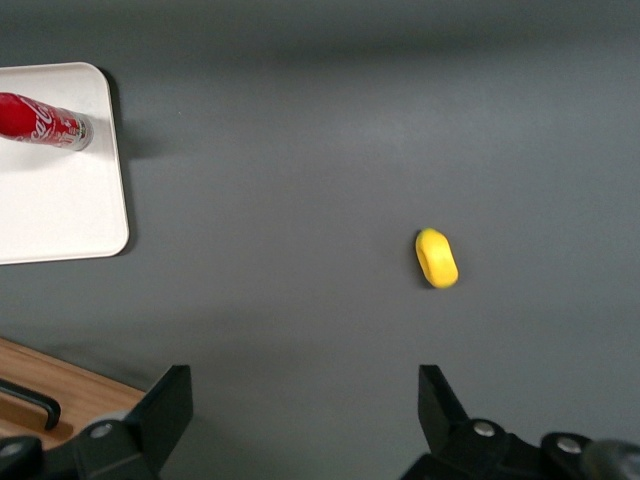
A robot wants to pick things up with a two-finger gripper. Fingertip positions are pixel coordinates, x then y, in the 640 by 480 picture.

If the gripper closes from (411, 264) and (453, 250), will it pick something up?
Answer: Yes

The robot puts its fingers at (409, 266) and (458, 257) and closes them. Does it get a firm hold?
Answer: Yes

